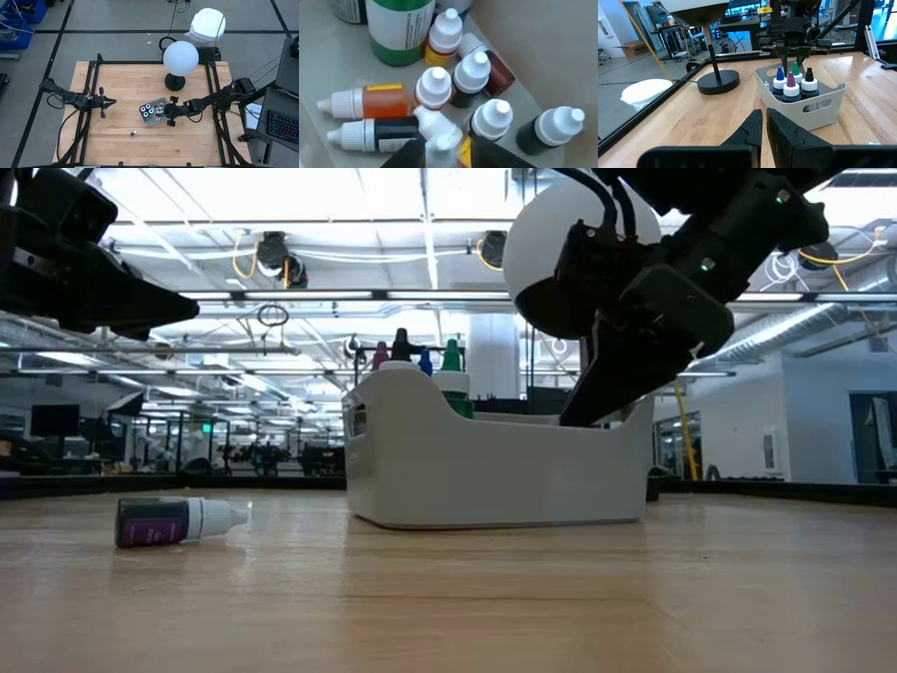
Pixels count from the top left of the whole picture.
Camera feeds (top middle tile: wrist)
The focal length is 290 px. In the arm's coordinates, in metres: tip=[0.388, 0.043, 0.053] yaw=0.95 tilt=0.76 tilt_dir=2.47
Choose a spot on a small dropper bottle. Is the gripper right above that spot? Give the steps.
Small dropper bottle: pixel (441, 154)
Going straight down, the gripper lands at: (442, 154)
Gap right in the picture ≈ 0.000 m
Gap up in the picture ≈ 0.000 m
Picture right, in the arm's axes = (cos(yaw), sin(yaw)) = (cos(0.95), sin(0.95)) = (0.582, 0.813)
Picture up, in the arm's axes = (-sin(yaw), cos(yaw)) = (-0.813, 0.582)
Move = gap right × picture right + gap up × picture up = 0.000 × (0.582, 0.813) + 0.000 × (-0.813, 0.582) = (0.000, 0.000) m
Target = tip + move = (0.388, 0.043) + (0.000, 0.000) = (0.388, 0.043) m
Length of the move = √(0.000² + 0.000²) = 0.000 m
Lined up (within 0.02 m)? 0.000 < 0.02, so yes
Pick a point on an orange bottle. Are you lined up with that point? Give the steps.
Orange bottle: pixel (367, 101)
Going straight down, the gripper lands at: (442, 154)
Gap right in the picture ≈ -0.036 m
Gap up in the picture ≈ 0.031 m
Picture right, in the arm's axes = (cos(yaw), sin(yaw)) = (cos(0.95), sin(0.95)) = (0.582, 0.813)
Picture up, in the arm's axes = (-sin(yaw), cos(yaw)) = (-0.813, 0.582)
Move = gap right × picture right + gap up × picture up = -0.036 × (0.582, 0.813) + 0.031 × (-0.813, 0.582) = (-0.046, -0.011) m
Target = tip + move = (0.388, 0.043) + (-0.046, -0.011) = (0.342, 0.032) m
Length of the move = √((-0.046)² + (-0.011)²) = 0.047 m
Lined up (within 0.02 m)? 0.047 ≥ 0.02, so no
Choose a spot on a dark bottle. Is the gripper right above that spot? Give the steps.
Dark bottle: pixel (546, 129)
Going straight down, the gripper lands at: (442, 154)
Gap right in the picture ≈ 0.050 m
Gap up in the picture ≈ 0.012 m
Picture right, in the arm's axes = (cos(yaw), sin(yaw)) = (cos(0.95), sin(0.95)) = (0.582, 0.813)
Picture up, in the arm's axes = (-sin(yaw), cos(yaw)) = (-0.813, 0.582)
Move = gap right × picture right + gap up × picture up = 0.050 × (0.582, 0.813) + 0.012 × (-0.813, 0.582) = (0.019, 0.048) m
Target = tip + move = (0.388, 0.043) + (0.019, 0.048) = (0.407, 0.091) m
Length of the move = √(0.019² + 0.048²) = 0.052 m
Lined up (within 0.02 m)? 0.052 ≥ 0.02, so no
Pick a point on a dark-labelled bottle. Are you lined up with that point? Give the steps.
Dark-labelled bottle: pixel (374, 135)
Going straight down, the gripper lands at: (442, 154)
Gap right in the picture ≈ -0.032 m
Gap up in the picture ≈ 0.013 m
Picture right, in the arm's axes = (cos(yaw), sin(yaw)) = (cos(0.95), sin(0.95)) = (0.582, 0.813)
Picture up, in the arm's axes = (-sin(yaw), cos(yaw)) = (-0.813, 0.582)
Move = gap right × picture right + gap up × picture up = -0.032 × (0.582, 0.813) + 0.013 × (-0.813, 0.582) = (-0.029, -0.018) m
Target = tip + move = (0.388, 0.043) + (-0.029, -0.018) = (0.359, 0.025) m
Length of the move = √((-0.029)² + (-0.018)²) = 0.034 m
Lined up (within 0.02 m)? 0.034 ≥ 0.02, so no
